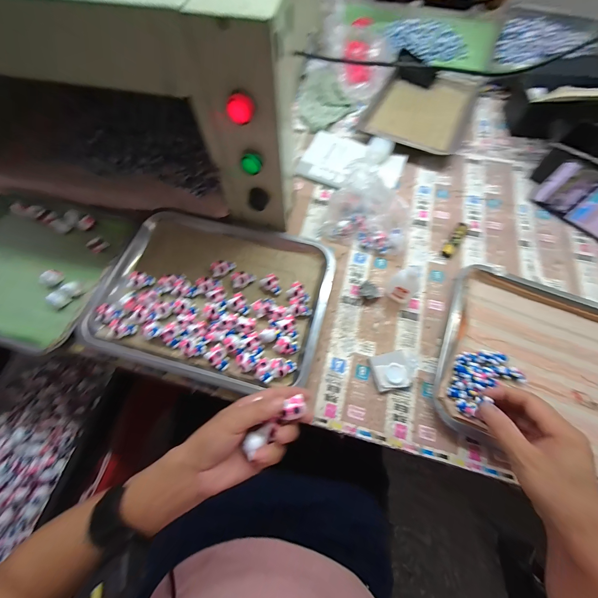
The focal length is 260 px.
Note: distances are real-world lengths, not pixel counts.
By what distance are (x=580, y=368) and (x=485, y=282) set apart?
0.173 metres

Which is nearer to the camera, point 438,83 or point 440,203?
point 440,203

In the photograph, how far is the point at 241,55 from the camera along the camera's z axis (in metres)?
0.239

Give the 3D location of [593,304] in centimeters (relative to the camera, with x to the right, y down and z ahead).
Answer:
(46.6, 0.8, 40.7)

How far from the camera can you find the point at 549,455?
0.778 feet

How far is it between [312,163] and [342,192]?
0.158 m

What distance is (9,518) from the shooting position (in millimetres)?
487

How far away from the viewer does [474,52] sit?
658 millimetres

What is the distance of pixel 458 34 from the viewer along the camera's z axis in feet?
2.176

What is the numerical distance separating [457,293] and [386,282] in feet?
0.349

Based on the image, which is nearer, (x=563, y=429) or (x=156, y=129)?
(x=563, y=429)

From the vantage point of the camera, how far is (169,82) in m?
0.277

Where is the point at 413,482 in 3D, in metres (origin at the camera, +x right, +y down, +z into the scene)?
(0.371, 0.596, 0.835)

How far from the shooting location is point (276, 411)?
0.262 metres

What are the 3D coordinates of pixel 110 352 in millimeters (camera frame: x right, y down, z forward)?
(-277, 79, 377)

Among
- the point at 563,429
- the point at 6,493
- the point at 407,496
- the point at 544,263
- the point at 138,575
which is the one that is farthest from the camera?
the point at 407,496

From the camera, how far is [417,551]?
795 millimetres

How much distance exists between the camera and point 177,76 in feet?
0.885

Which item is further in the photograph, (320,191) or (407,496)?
(407,496)

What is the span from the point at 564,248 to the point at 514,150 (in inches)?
9.41

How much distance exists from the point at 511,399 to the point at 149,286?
0.510 metres

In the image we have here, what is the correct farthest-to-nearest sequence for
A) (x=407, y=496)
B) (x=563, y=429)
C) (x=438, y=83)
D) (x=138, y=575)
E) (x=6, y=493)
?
(x=407, y=496) → (x=438, y=83) → (x=6, y=493) → (x=138, y=575) → (x=563, y=429)

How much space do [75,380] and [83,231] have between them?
13.54 inches
